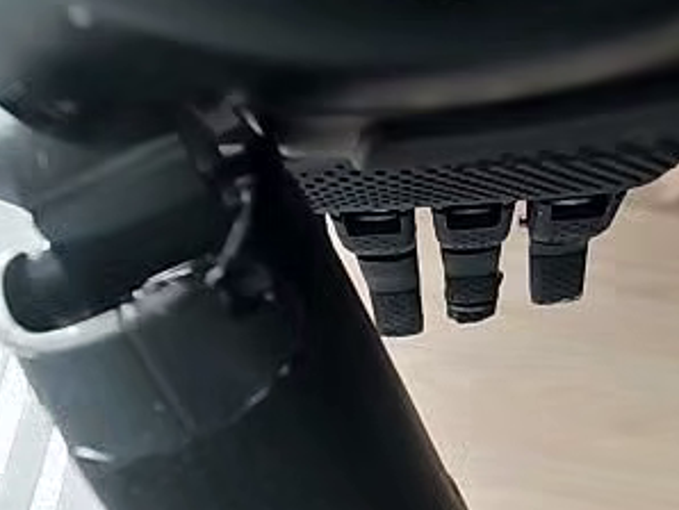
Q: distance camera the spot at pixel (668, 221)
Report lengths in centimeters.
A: 67 cm
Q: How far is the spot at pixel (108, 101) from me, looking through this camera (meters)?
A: 0.06 m
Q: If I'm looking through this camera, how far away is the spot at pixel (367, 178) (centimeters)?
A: 7 cm
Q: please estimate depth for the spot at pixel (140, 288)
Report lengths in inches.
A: 2 in
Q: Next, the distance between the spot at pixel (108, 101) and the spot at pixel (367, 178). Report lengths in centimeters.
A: 3 cm
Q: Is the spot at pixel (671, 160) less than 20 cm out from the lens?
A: Yes
